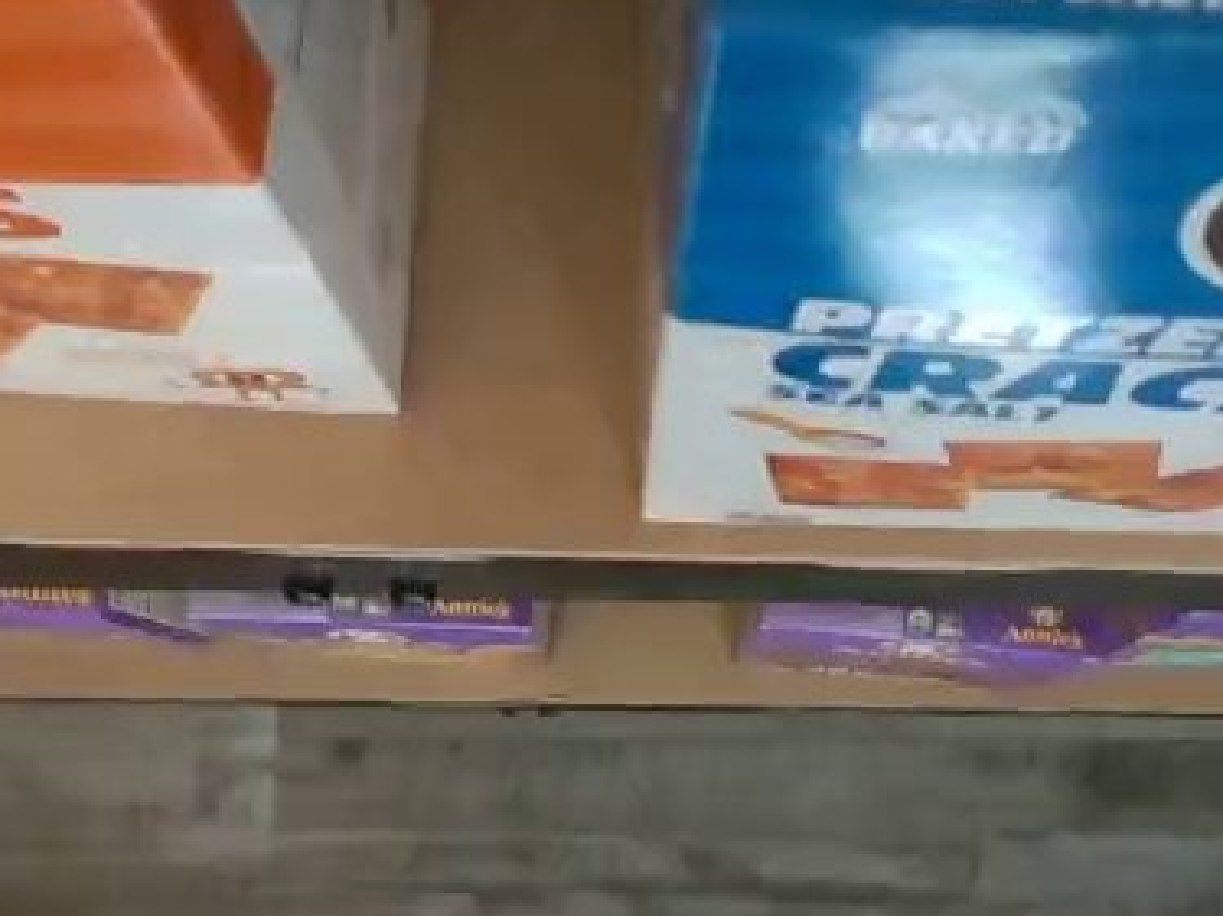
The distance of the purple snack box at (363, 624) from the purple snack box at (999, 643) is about 25.5 cm.
